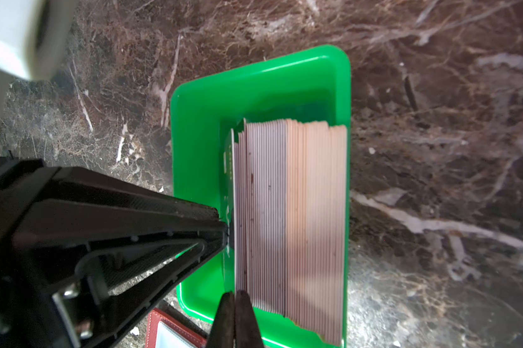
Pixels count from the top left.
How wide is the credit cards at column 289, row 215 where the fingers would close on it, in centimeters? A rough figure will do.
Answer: Roughly 5 cm.
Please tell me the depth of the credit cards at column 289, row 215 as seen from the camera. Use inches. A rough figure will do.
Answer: Roughly 4 in.
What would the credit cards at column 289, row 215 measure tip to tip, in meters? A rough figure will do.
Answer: Roughly 0.08 m.
